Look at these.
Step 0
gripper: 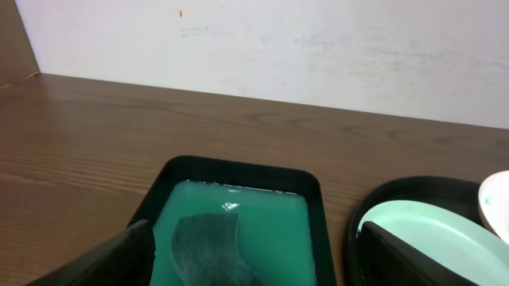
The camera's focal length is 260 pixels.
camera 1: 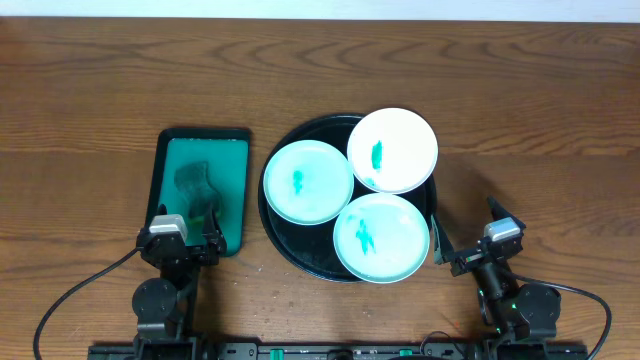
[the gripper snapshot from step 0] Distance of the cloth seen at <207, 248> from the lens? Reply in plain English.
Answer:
9.3 inches.
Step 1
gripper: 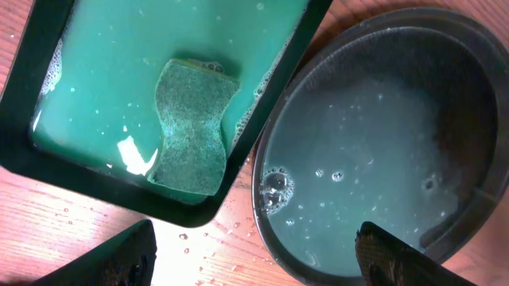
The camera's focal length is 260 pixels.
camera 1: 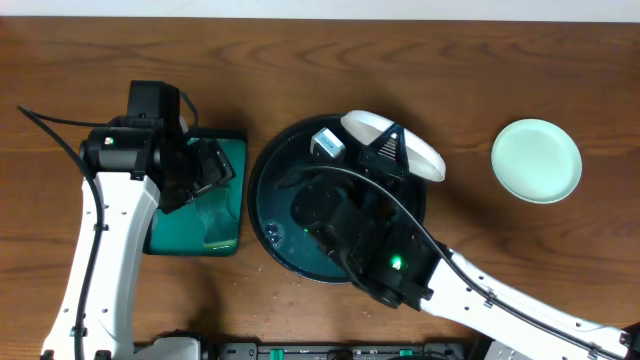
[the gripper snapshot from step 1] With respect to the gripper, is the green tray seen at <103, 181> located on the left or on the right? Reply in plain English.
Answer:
left
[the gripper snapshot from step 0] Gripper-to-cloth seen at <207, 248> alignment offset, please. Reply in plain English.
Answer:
Jog 1.7 inches left and 4.6 inches down.
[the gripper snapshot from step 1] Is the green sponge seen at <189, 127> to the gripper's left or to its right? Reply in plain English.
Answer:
I'd say left.
